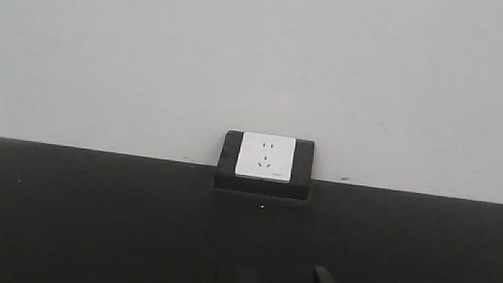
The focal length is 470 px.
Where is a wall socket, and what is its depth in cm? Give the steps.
Position in the image: (265, 154)
Endpoints: (238, 153), (293, 160)
Size in the image = √((293 − 238)² + (160 − 153)²) = 55 px
Actual size ≈ 8.7 cm
Distance from the camera = focal length × actual size ÷ size in the image = 470 × 8.7 ÷ 55 = 74.3 cm
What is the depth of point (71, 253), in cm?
54.8
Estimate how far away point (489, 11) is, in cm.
67.5
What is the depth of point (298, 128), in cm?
77.9
